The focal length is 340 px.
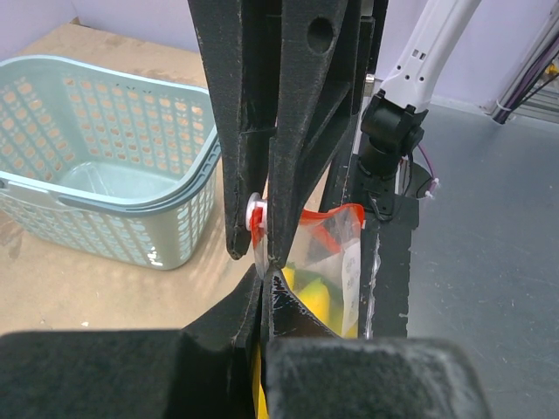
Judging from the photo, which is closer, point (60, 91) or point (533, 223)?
point (60, 91)

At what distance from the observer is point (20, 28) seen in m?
0.715

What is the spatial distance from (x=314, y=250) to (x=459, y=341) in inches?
12.86

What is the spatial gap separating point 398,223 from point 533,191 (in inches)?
11.19

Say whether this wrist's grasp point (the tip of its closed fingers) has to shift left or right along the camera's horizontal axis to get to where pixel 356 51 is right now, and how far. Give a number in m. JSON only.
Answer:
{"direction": "right", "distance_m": 0.035}

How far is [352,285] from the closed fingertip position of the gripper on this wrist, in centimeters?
10.1

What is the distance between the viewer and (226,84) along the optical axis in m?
0.108

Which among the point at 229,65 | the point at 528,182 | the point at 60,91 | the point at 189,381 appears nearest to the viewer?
the point at 189,381

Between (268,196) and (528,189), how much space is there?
2.168 feet

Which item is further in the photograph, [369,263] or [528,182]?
[528,182]

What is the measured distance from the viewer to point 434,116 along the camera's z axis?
2.337 feet

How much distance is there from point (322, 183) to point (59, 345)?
55.0 centimetres

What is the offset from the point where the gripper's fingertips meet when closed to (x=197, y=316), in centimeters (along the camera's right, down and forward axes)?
(-9.7, 10.3, 26.7)

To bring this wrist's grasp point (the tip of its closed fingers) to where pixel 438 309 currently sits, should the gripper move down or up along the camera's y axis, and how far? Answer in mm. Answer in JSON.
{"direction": "down", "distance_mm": 103}

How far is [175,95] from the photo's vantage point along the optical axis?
421 mm

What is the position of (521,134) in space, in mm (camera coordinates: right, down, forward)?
(498, -163, 705)

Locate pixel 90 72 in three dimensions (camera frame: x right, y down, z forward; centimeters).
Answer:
(-24.3, -17.7, 42.2)

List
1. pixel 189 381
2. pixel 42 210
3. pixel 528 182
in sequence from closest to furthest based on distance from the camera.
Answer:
1. pixel 189 381
2. pixel 42 210
3. pixel 528 182

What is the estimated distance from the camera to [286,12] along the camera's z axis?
3.78 inches

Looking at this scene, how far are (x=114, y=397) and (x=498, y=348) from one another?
509mm

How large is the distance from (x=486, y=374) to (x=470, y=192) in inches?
11.99

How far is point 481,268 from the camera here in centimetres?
49.2

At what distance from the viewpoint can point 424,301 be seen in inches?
17.77

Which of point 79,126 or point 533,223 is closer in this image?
point 79,126

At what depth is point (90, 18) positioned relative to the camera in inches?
33.01

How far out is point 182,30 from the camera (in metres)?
0.798

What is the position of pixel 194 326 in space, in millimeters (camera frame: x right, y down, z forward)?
(-21, 27, 80)
